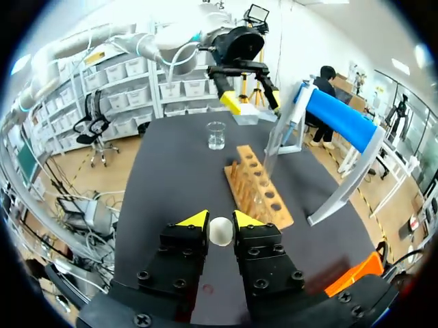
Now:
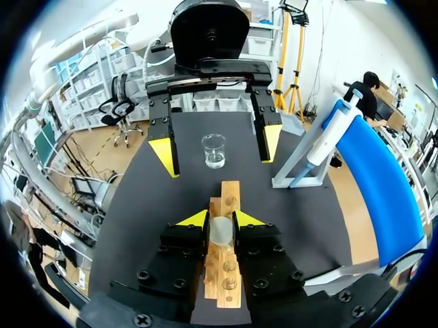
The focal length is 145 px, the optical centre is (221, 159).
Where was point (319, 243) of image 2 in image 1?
[316, 186]
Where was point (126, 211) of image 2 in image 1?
[145, 198]
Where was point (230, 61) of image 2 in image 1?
[251, 61]
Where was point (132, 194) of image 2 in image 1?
[147, 183]
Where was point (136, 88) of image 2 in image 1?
[108, 105]
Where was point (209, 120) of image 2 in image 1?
[197, 119]
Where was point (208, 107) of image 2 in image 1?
hidden
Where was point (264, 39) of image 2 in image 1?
hidden
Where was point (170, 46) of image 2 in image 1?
[210, 49]
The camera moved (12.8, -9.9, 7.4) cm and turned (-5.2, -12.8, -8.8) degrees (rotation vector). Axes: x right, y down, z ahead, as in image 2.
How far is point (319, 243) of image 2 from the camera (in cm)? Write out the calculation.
In image 1: (316, 186)
Lens distortion: too large to triangulate
Depth ≈ 24.3 cm
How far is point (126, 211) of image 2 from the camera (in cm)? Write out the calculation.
In image 1: (145, 198)
Lens distortion: too large to triangulate
Depth ≈ 32.0 cm
